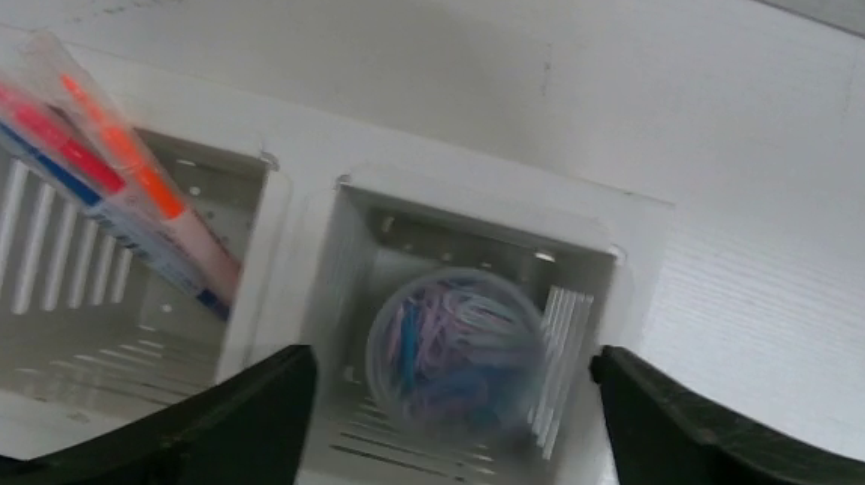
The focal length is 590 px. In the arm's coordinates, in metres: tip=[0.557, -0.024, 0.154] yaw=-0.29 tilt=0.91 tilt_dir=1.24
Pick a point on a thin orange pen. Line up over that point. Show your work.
Thin orange pen: pixel (116, 137)
Where the gripper would land: (453, 348)
Offset right in the image ≈ -0.082 m
Offset up in the image ≈ 0.056 m
Image right, in the arm's axes = (cos(yaw), sin(yaw)) = (cos(-0.29), sin(-0.29)) = (0.958, -0.286)
Image up, in the arm's axes = (-sin(yaw), cos(yaw)) = (0.286, 0.958)
Move = offset right * image right + offset up * image up = -0.082 * (0.958, -0.286) + 0.056 * (0.286, 0.958) = (-0.063, 0.077) m
New position = tip + move = (0.557, -0.024) + (-0.063, 0.077) = (0.494, 0.053) m
Distance to move = sqrt((-0.063)^2 + 0.077^2) = 0.099 m
Already lined up (within 0.02 m)? 0.099 >= 0.02, so no
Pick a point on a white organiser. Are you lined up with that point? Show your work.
White organiser: pixel (100, 345)
Where the gripper would land: (453, 348)
Offset right in the image ≈ -0.127 m
Offset up in the image ≈ 0.000 m
Image right, in the arm's axes = (cos(yaw), sin(yaw)) = (cos(-0.29), sin(-0.29)) = (0.958, -0.286)
Image up, in the arm's axes = (-sin(yaw), cos(yaw)) = (0.286, 0.958)
Move = offset right * image right + offset up * image up = -0.127 * (0.958, -0.286) + 0.000 * (0.286, 0.958) = (-0.122, 0.036) m
New position = tip + move = (0.557, -0.024) + (-0.122, 0.036) = (0.435, 0.012) m
Distance to move = sqrt((-0.122)^2 + 0.036^2) = 0.127 m
Lined up (within 0.02 m)? 0.127 >= 0.02, so no
